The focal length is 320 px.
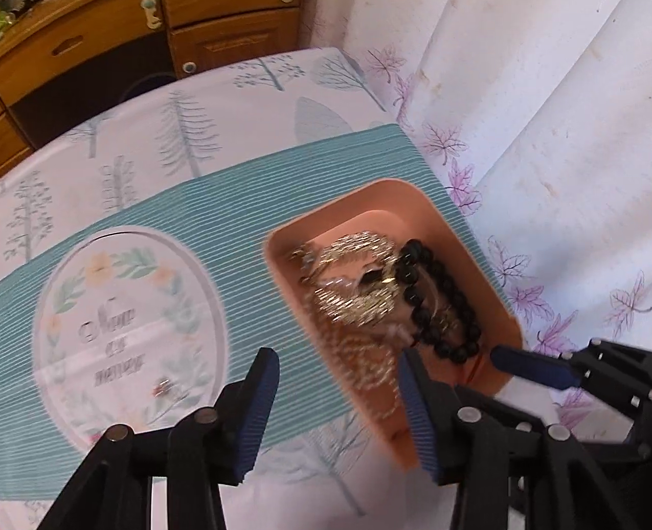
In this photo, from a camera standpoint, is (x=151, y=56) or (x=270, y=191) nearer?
(x=270, y=191)

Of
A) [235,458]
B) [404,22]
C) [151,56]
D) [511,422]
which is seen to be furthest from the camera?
[151,56]

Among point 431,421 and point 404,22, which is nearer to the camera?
point 431,421

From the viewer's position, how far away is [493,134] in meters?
0.36

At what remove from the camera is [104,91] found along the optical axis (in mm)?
576

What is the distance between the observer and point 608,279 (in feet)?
0.84

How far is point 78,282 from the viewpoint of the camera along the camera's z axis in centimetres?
21.5

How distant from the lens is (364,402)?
0.21 meters

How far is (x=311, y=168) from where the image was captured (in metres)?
0.28

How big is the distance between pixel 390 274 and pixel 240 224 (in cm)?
12.8

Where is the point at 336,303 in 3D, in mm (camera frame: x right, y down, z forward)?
(7, 26, 213)

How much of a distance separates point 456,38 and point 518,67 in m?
0.10

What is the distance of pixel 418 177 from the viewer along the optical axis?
29.0 centimetres

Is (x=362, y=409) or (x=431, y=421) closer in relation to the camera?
(x=431, y=421)

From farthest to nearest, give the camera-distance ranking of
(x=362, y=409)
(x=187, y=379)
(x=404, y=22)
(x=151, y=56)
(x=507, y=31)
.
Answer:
1. (x=151, y=56)
2. (x=404, y=22)
3. (x=507, y=31)
4. (x=187, y=379)
5. (x=362, y=409)

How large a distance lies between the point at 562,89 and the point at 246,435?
362 millimetres

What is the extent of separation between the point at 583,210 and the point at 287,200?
301 mm

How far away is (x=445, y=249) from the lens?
0.23 meters

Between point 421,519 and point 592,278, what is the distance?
32.7 centimetres

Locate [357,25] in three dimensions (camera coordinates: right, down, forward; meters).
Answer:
(0.052, -0.434, 0.446)

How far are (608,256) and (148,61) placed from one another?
3.194 ft

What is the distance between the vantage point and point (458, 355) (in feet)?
0.69

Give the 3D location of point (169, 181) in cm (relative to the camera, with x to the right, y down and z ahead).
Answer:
(-14.5, -7.7, 25.7)
